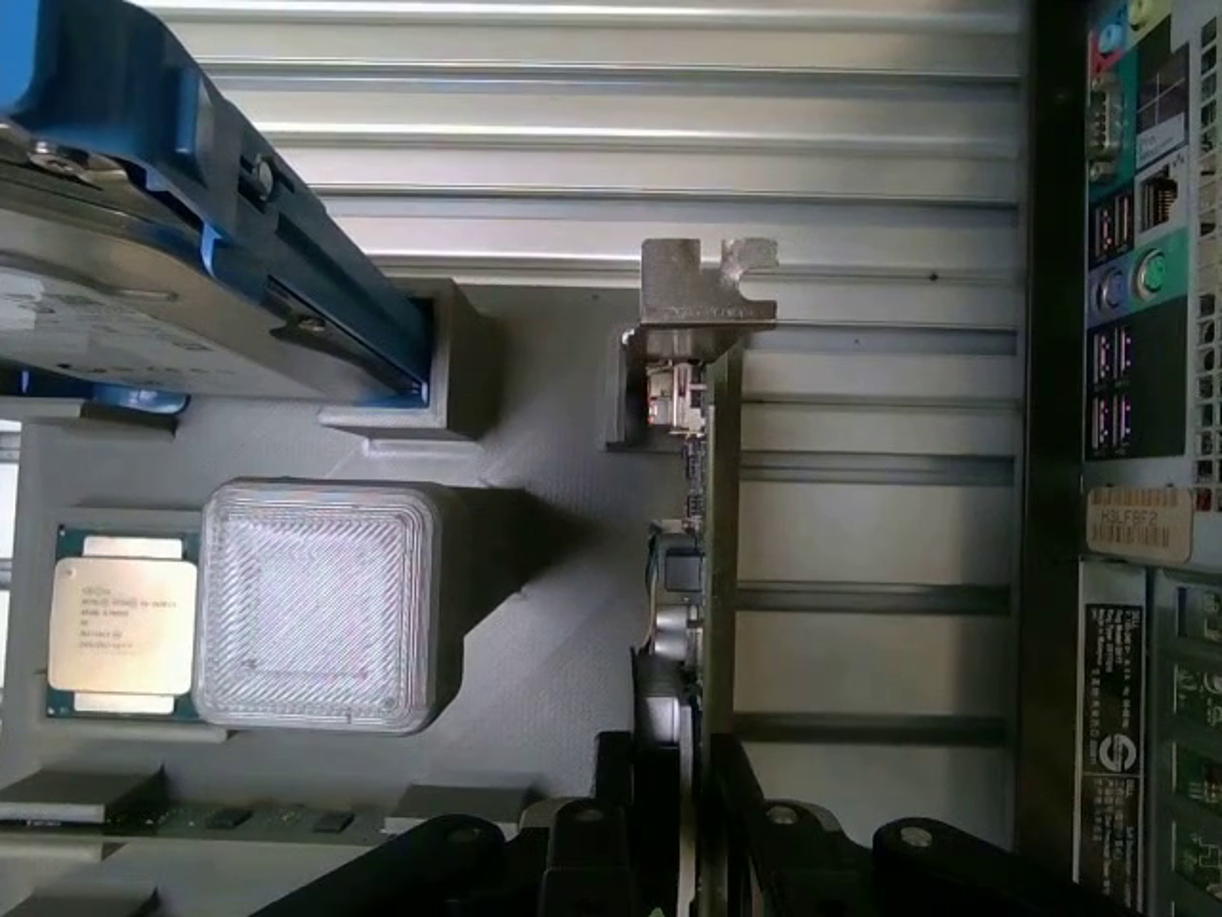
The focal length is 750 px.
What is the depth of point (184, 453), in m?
0.228
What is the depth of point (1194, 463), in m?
0.169
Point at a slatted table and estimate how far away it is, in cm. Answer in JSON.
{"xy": [862, 115], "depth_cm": 23.5}
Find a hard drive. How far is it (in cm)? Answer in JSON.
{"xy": [172, 251], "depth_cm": 9.9}
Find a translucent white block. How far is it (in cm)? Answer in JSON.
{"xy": [323, 608], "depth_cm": 8.3}
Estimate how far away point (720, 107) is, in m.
0.236
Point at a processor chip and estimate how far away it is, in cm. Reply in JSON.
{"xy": [119, 621], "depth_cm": 21.1}
